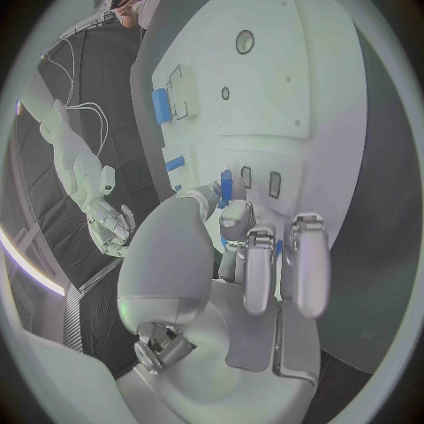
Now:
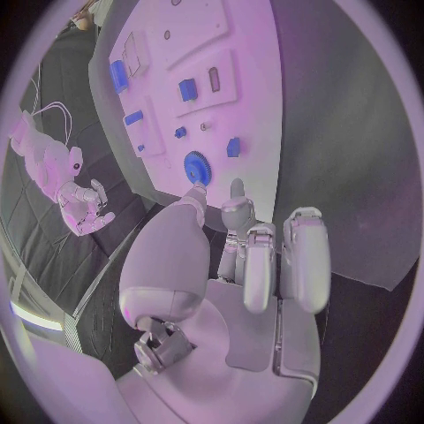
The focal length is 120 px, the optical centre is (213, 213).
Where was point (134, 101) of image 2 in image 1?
[177, 140]
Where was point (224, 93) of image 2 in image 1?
[281, 204]
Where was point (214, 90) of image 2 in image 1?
[271, 194]
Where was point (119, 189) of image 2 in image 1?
[147, 192]
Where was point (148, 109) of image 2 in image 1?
[191, 159]
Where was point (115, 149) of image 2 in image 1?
[149, 162]
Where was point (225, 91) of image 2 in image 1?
[283, 203]
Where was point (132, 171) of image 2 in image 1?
[163, 190]
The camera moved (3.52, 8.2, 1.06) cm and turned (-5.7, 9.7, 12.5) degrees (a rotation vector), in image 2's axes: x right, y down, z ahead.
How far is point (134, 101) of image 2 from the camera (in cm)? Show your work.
Match in image 1: (177, 140)
Lens distortion: too large to triangulate
Depth by eye ~ 19.8 cm
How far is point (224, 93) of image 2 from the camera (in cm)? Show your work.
Match in image 1: (281, 204)
Lens distortion: too large to triangulate
Depth by eye ~ 11.6 cm
